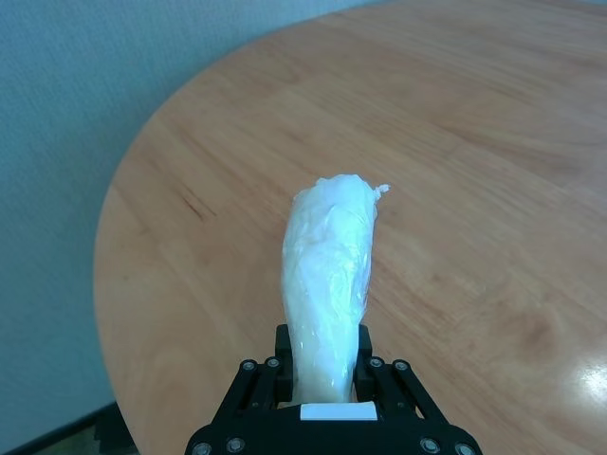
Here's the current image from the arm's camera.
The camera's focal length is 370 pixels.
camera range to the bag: 0.160 m
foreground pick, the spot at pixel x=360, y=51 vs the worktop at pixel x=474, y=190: the worktop at pixel x=474, y=190
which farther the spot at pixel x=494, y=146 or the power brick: power brick not visible
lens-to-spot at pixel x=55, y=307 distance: 0.599 m
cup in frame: nope
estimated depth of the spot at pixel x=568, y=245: 0.218 m
